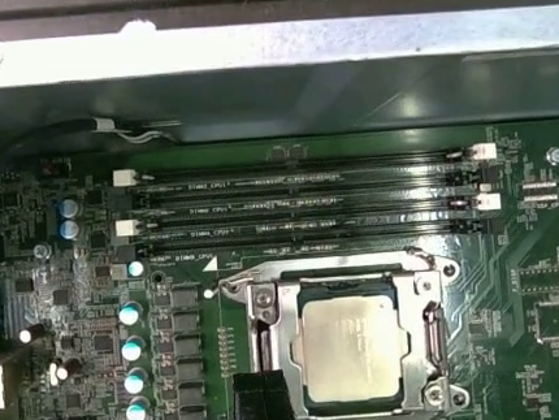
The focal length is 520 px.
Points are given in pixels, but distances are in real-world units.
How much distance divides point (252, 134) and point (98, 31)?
138 millimetres

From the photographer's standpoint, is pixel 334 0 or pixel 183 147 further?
pixel 183 147

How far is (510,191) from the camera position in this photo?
0.237 m

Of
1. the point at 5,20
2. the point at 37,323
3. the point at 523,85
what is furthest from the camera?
the point at 37,323

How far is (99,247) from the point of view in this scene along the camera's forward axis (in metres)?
0.217

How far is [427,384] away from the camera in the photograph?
0.745 feet

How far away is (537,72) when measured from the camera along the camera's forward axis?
149 millimetres

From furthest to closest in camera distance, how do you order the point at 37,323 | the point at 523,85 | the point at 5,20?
the point at 37,323
the point at 523,85
the point at 5,20

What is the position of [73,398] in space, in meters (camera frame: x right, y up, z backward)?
(-0.089, -0.082, -0.217)

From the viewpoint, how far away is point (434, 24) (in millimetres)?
79

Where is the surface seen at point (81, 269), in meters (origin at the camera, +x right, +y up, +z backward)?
(-0.086, -0.026, -0.218)

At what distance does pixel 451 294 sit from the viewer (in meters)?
0.234

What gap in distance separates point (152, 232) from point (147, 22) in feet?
0.493

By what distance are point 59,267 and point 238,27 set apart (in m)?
0.175

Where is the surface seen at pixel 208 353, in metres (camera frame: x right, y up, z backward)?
(-0.031, -0.062, -0.223)

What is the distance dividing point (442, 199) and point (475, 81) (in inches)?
3.26

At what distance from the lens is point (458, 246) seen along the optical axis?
0.768ft

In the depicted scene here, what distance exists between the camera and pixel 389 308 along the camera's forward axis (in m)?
0.223

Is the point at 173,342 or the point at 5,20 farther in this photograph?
the point at 173,342

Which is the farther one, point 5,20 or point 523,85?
point 523,85

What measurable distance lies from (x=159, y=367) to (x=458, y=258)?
0.455ft

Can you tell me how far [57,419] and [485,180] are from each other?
8.13 inches

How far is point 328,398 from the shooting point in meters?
0.221
